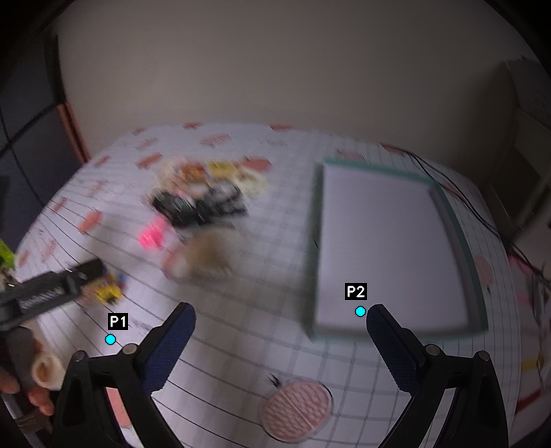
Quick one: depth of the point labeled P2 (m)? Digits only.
0.207
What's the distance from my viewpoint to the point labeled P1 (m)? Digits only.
0.180
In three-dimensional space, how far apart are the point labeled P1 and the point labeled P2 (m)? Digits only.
0.301
